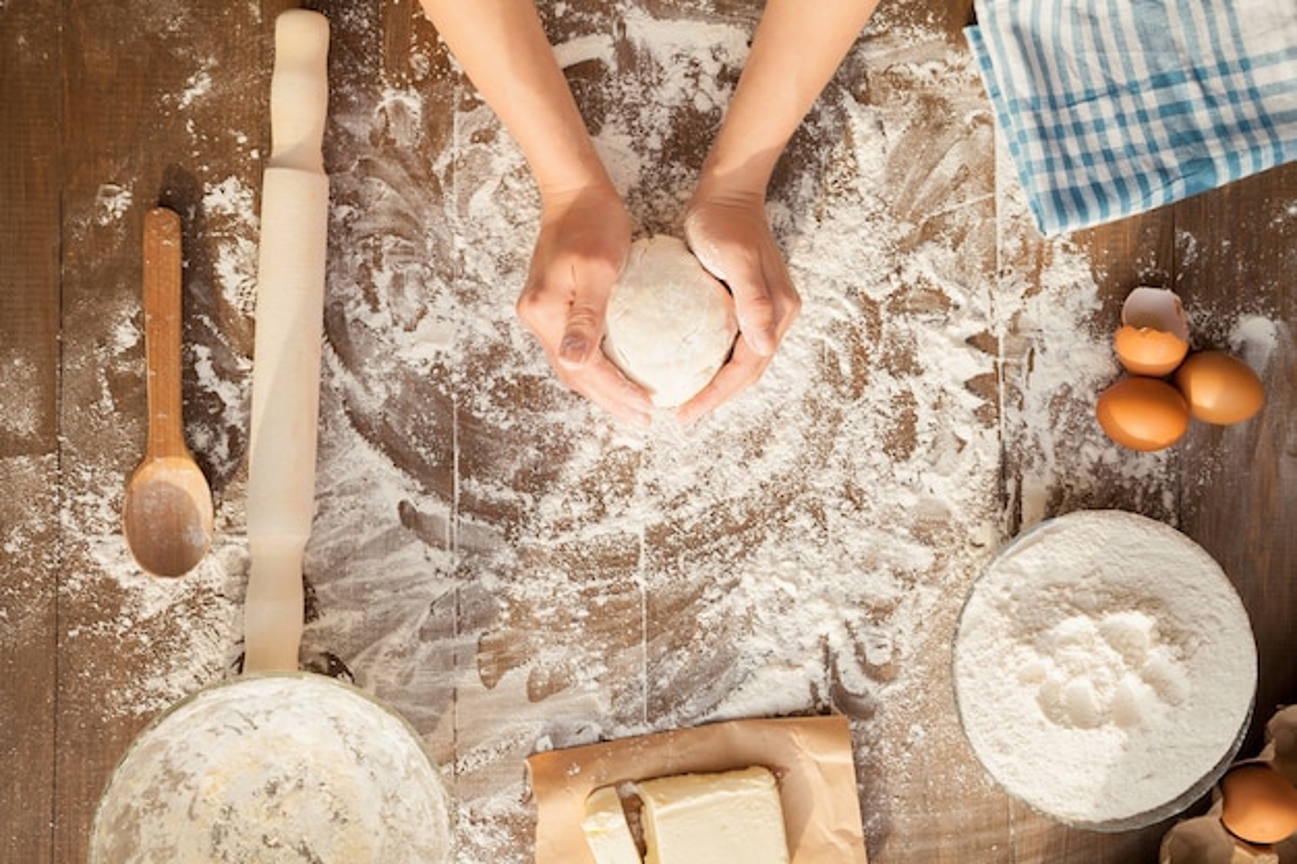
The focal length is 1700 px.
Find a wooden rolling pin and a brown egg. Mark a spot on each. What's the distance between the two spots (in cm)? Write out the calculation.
Wooden rolling pin: pixel (289, 347), depth ~ 101.1 cm
Brown egg: pixel (1142, 413), depth ~ 103.4 cm
Offset across the image ~ 51.6 cm
Depth offset = 103.4 - 101.1 = 2.3 cm
Straight-line distance = sqrt(offset across the image**2 + depth offset**2) = sqrt(51.6**2 + 2.3**2) = 51.7 cm
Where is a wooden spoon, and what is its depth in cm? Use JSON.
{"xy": [164, 461], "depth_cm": 102.4}
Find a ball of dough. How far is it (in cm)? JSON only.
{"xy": [668, 322], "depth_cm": 99.1}
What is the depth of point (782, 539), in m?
1.070
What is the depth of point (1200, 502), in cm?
108.5
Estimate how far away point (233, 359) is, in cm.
105.0
